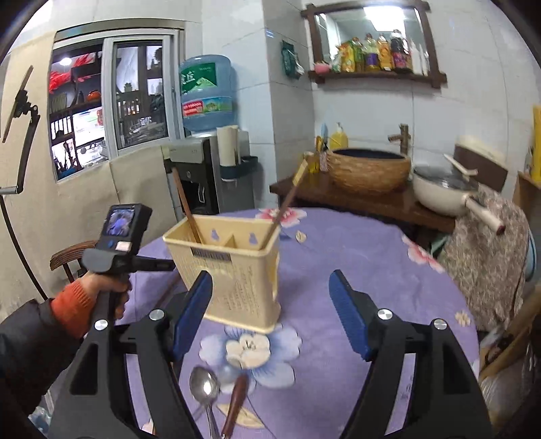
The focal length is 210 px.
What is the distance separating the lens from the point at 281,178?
3.386 feet

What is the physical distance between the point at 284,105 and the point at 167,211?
85.0 cm

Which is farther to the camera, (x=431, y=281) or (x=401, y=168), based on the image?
(x=401, y=168)

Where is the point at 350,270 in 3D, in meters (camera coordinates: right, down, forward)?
(0.160, 0.104, 0.381)

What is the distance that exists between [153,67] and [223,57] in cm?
48.4

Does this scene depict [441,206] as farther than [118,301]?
Yes

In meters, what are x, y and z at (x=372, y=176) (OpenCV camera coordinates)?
(0.373, -0.153, 0.682)

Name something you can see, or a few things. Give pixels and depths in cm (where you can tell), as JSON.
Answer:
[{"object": "metal spoon", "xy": [204, 388], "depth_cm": 18.5}, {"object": "purple flowered tablecloth", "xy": [355, 270], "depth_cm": 38.0}, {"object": "chopstick", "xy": [183, 198], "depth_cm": 28.5}, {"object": "brown wooden handle", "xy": [235, 402]}]

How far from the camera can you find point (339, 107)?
1025 mm

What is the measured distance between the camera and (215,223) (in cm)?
29.4

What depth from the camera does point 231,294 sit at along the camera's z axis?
0.255 m

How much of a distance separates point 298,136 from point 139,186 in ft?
2.903

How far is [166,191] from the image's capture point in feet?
3.449

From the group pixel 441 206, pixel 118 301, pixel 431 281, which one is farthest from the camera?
pixel 441 206

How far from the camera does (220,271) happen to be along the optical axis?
0.774ft

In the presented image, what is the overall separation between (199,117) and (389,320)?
3.270ft

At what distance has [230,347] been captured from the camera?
0.839 feet

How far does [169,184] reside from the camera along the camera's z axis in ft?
3.482
